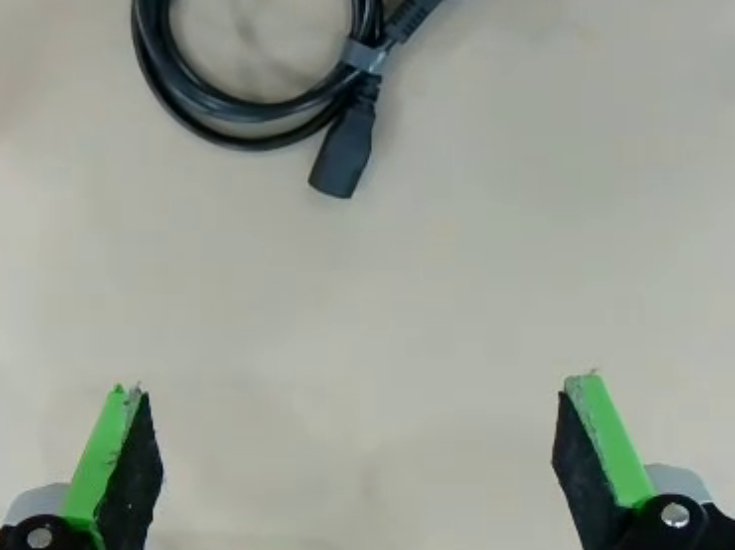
Operator: Pixel (300, 70) from pixel (352, 302), distance (cm)? Leave out the unit.
Robot: 12.3
Operator: How far is pixel (404, 52) located from pixel (588, 406) (cm)? Leave out the unit.
Robot: 23.8
Operator: Guess how far pixel (404, 52) is from the lens. (Unit: cm) Leave out the unit.
Robot: 32.6
Operator: Which is the far one, pixel (569, 151) or pixel (588, 406)?
Robot: pixel (569, 151)
Operator: What's the distance to pixel (352, 302) from the camera position (cm)? Leave out the unit.
Robot: 37.9
Operator: Tell me the distance from the viewpoint to pixel (390, 276). (Unit: cm) Leave out the unit.
Robot: 37.0
